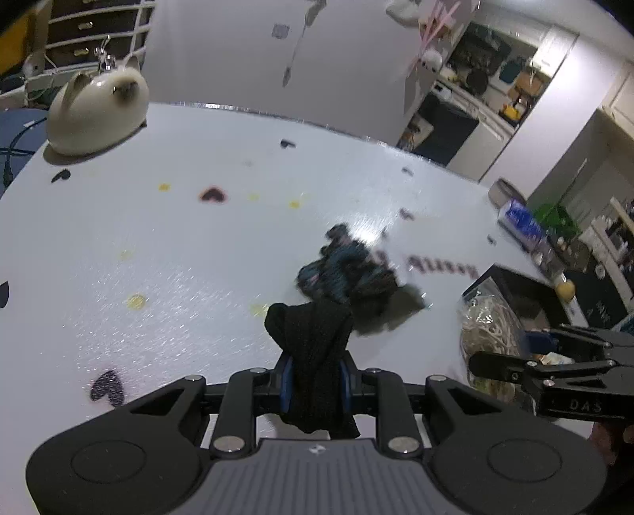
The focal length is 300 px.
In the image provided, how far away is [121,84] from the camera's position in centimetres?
25.7

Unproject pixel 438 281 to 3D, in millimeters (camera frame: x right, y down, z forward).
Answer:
(163, -10, 372)

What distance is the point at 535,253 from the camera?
1.856 ft

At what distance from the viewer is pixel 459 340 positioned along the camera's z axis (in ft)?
1.056

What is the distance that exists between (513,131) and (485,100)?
39.39 inches

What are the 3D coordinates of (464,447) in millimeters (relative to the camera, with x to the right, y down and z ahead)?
(34, 36, 55)

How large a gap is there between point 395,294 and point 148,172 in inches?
13.19

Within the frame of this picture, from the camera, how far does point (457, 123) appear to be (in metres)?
1.182

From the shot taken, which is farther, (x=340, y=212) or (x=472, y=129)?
(x=472, y=129)

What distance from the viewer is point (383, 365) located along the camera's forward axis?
266mm

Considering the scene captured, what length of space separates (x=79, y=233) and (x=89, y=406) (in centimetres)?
17.5

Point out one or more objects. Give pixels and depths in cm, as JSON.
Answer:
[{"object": "white table", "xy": [159, 254], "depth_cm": 25.0}, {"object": "black cloth", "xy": [313, 341], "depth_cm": 13.6}]

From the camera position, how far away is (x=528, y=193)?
149.8 cm

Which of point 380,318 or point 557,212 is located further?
point 557,212

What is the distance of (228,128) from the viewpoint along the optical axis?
1.392 feet

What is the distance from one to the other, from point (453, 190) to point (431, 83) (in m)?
0.771

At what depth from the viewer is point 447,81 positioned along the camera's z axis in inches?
81.42

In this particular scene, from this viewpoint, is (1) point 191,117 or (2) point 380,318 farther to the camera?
(1) point 191,117
